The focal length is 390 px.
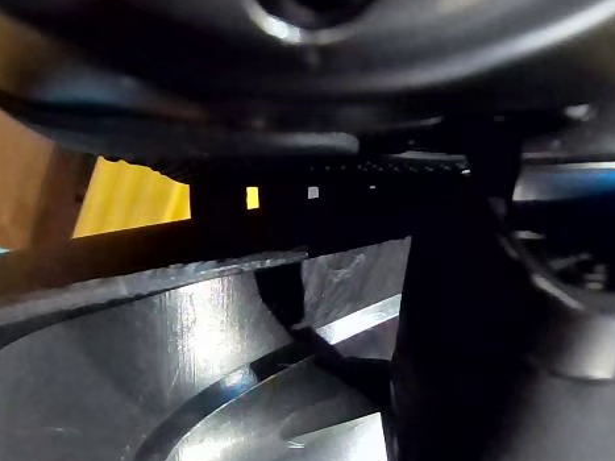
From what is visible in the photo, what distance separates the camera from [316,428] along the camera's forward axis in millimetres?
115

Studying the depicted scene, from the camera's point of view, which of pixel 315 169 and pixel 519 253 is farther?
pixel 315 169

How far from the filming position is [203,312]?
88 mm

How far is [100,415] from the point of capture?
0.088 metres

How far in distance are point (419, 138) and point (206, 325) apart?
0.200ft

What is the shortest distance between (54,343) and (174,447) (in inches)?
1.63

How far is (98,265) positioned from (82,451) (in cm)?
4.8

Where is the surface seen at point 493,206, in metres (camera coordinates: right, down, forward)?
(0.028, -0.004, 0.059)

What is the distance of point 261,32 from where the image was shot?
4.4 cm

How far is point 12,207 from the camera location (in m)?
0.454

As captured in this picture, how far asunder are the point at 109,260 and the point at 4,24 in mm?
43

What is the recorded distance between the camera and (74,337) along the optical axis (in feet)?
0.263

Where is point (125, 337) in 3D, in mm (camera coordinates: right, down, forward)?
(-39, 23, 84)

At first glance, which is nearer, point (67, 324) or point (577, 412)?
point (577, 412)

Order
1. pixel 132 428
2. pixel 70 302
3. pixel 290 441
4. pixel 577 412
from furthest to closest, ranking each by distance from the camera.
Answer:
pixel 290 441 → pixel 132 428 → pixel 70 302 → pixel 577 412

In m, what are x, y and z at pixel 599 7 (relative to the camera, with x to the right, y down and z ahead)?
(0.032, -0.025, 0.045)

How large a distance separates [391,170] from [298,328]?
47 millimetres

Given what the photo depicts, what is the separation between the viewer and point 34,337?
76 millimetres

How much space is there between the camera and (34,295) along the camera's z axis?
0.069 metres

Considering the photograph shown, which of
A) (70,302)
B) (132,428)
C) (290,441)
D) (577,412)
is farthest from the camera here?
(290,441)

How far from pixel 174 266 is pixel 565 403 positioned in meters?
0.065

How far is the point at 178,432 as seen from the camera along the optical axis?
0.097 m

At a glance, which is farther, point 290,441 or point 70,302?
point 290,441
